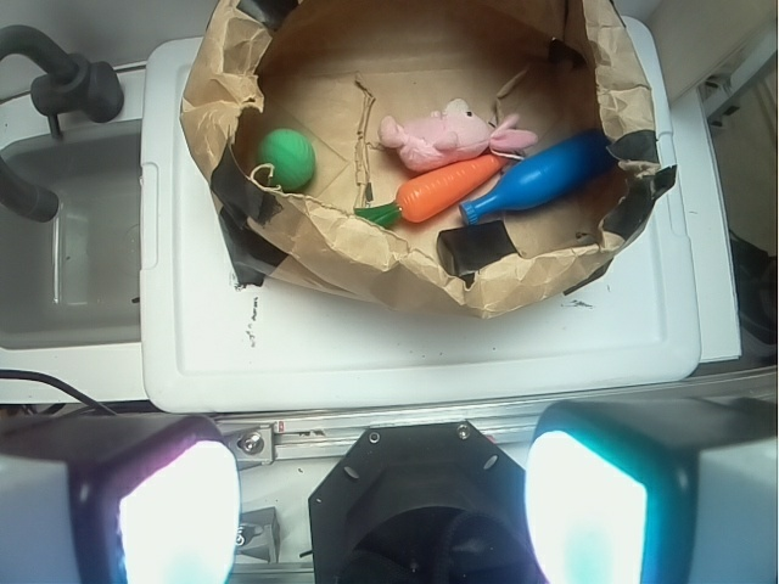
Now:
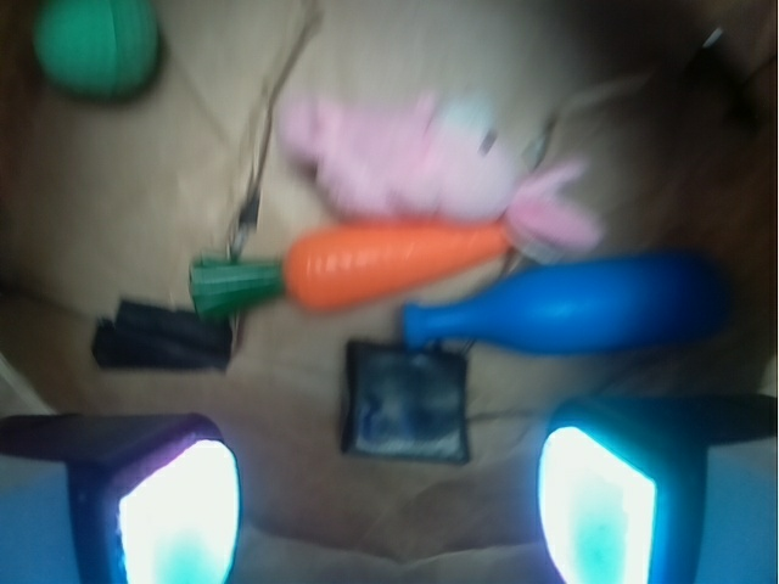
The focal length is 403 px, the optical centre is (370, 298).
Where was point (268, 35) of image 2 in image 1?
[353, 112]
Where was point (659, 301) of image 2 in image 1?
[579, 152]
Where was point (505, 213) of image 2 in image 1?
[489, 144]
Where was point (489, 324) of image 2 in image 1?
[505, 195]
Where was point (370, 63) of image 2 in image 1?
[403, 109]
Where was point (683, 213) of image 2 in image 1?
[578, 118]
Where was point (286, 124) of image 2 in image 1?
[386, 131]
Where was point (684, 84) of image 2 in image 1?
[551, 63]
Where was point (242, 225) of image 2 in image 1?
[366, 199]
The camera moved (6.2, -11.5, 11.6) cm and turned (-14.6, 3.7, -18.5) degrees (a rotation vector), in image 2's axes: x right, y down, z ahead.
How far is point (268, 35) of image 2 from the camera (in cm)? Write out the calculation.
Same point in image 1: (353, 112)
Lens distortion: too large to triangulate
Estimated depth ≈ 13.8 cm
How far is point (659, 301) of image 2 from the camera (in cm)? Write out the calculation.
Same point in image 1: (579, 152)
Lens distortion: too large to triangulate
Estimated depth ≈ 12.8 cm
